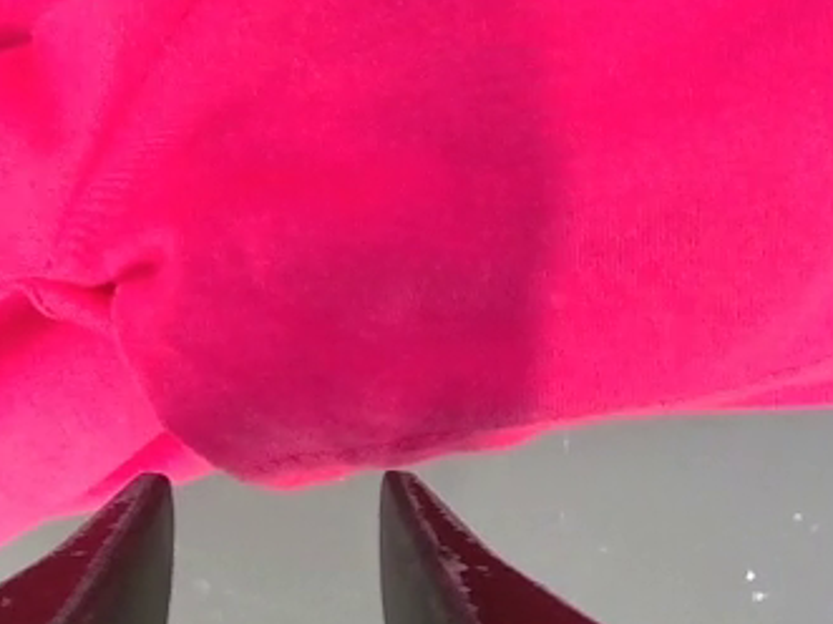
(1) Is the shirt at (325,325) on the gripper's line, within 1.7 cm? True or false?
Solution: False
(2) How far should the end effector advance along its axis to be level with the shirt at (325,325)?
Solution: In the pointing direction, the distance still to close between the jaws and the shirt at (325,325) is 0.005 m.
